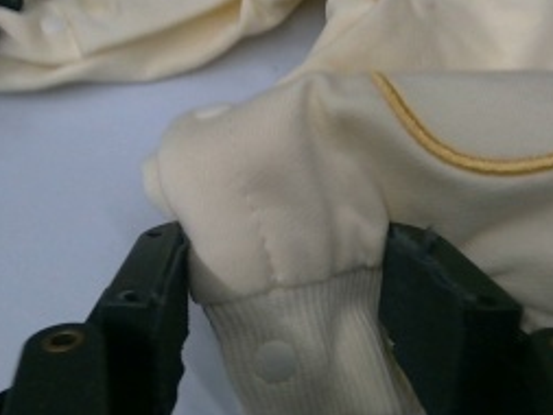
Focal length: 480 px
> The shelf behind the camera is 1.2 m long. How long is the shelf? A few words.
1.2 m long
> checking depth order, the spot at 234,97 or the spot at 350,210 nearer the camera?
spot at 350,210
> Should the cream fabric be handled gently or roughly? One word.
Gently
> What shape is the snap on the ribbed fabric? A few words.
Round, like a disc
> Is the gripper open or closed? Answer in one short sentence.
The gripper is partly open, with fabric between its fingers.
